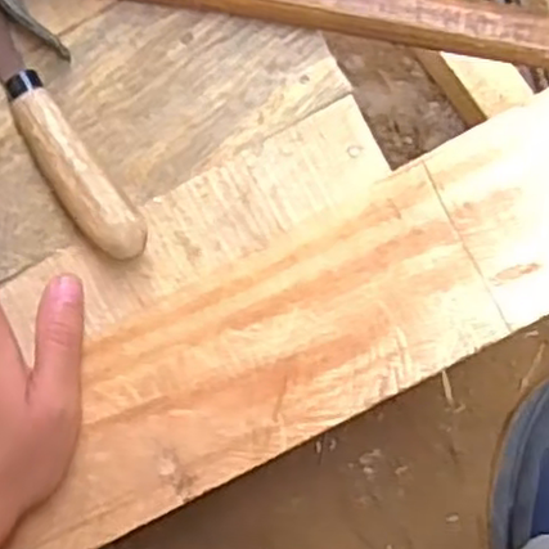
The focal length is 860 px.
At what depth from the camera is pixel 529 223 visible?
1.345 feet

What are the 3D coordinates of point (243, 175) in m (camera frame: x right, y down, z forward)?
(-0.015, -0.049, 0.430)

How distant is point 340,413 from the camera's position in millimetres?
422

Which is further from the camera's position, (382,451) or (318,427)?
(382,451)

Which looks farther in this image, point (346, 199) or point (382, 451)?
point (382, 451)

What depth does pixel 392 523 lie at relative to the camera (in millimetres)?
514

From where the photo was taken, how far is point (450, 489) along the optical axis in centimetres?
52.7

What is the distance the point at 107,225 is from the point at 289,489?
205 millimetres

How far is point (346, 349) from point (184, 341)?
0.081m

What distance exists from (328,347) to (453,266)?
73mm

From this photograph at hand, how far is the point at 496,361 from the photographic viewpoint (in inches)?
21.13

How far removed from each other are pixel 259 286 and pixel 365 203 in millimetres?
66

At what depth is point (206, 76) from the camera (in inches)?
16.91

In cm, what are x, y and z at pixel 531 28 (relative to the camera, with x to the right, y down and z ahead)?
(12.1, -11.5, 39.8)

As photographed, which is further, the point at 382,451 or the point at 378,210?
the point at 382,451

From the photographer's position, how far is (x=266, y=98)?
0.427 metres

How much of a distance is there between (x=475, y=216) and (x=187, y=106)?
0.151 meters

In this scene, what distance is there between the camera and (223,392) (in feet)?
1.411

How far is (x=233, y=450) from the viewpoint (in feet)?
1.408

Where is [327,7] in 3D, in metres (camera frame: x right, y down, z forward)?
(0.025, -0.124, 0.402)

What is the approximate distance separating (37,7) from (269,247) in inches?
6.29
